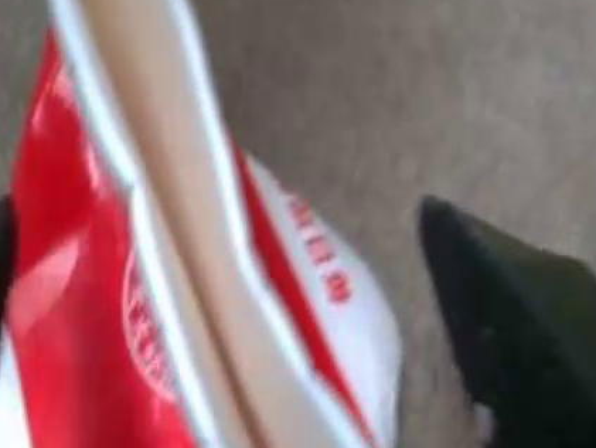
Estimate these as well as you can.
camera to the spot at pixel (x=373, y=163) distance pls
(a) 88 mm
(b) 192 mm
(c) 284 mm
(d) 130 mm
b
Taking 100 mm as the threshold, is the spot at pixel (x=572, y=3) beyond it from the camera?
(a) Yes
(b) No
a
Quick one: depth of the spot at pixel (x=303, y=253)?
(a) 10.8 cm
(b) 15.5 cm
b
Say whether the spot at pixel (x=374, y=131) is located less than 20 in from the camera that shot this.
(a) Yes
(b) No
a
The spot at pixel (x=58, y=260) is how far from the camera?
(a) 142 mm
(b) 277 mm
a
